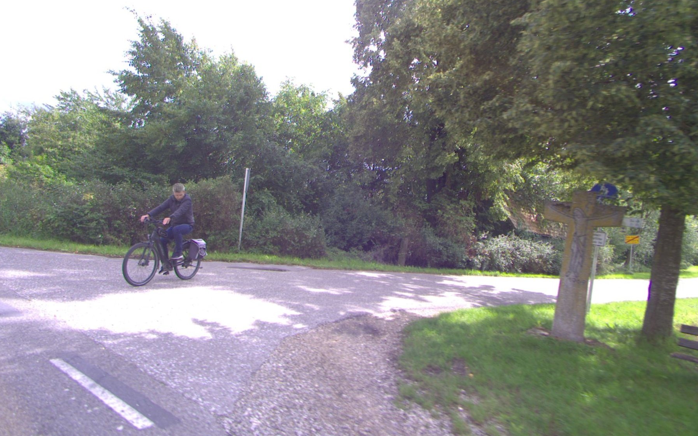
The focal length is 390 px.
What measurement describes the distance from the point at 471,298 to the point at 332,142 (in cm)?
1308

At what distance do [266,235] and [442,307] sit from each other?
21.6 feet

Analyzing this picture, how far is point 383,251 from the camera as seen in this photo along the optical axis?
49.4 feet

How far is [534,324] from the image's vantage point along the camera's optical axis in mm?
6350

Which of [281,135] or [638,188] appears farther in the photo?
[281,135]

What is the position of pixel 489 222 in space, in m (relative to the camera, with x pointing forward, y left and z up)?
(22.66, -8.33, -0.28)

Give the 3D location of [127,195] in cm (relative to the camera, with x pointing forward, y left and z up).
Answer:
(1121, 637, 62)

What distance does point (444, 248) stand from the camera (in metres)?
15.7

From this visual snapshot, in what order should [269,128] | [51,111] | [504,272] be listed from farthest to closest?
[51,111], [504,272], [269,128]

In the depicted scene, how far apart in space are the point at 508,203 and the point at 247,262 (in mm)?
16882

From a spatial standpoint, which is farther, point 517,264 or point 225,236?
point 517,264

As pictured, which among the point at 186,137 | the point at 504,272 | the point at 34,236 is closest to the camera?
the point at 34,236

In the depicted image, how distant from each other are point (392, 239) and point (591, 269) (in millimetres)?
10688

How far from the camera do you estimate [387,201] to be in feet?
69.3

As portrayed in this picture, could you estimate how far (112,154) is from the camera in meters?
16.7

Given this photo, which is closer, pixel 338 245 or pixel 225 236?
pixel 225 236

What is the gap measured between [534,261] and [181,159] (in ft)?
57.0

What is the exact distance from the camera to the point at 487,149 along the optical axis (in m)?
8.12

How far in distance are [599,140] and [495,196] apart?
15.6 m

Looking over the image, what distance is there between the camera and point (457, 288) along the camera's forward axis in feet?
37.9

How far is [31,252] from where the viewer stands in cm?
863

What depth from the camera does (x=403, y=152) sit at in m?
18.4

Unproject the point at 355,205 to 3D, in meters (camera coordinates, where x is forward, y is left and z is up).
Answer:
(17.07, -0.30, 0.54)
